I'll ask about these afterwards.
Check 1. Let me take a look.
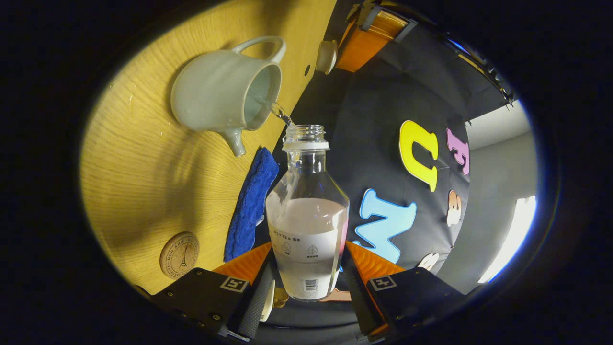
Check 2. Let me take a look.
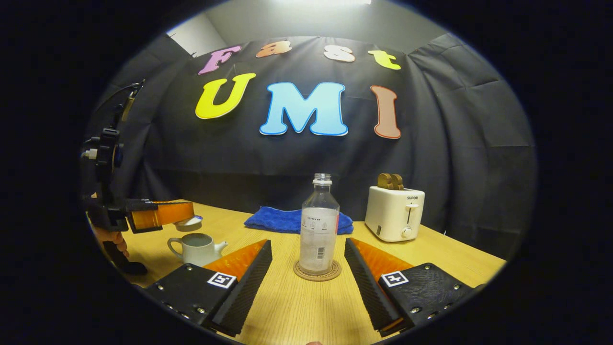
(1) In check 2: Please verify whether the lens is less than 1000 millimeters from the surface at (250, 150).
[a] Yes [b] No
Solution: a
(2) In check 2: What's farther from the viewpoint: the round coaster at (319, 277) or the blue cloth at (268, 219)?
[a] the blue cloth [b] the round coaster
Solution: a
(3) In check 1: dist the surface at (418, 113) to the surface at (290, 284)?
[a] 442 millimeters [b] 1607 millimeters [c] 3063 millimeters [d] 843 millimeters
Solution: d
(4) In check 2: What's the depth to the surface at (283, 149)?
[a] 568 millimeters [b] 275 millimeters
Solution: a
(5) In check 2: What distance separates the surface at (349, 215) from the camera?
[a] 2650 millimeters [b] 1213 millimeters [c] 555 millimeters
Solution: c
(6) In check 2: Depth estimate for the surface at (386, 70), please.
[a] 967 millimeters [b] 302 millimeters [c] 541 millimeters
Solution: c
